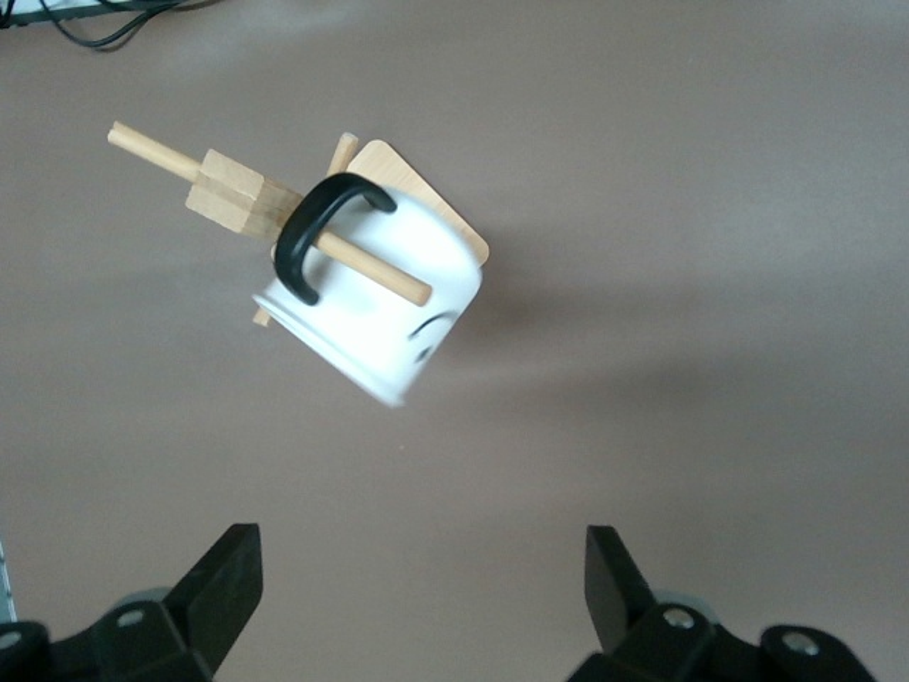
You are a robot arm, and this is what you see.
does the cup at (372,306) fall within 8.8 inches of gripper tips yes
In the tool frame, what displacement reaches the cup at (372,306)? left: 1.2 inches; up: 2.9 inches; forward: 4.2 inches
